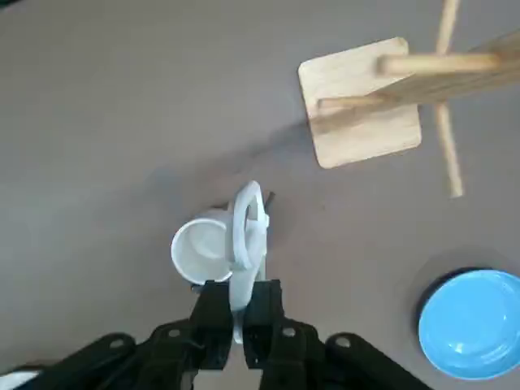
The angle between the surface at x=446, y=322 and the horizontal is 3 degrees.
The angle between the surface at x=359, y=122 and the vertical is 87 degrees.
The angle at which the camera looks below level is 80 degrees.
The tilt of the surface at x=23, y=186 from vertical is 90 degrees.
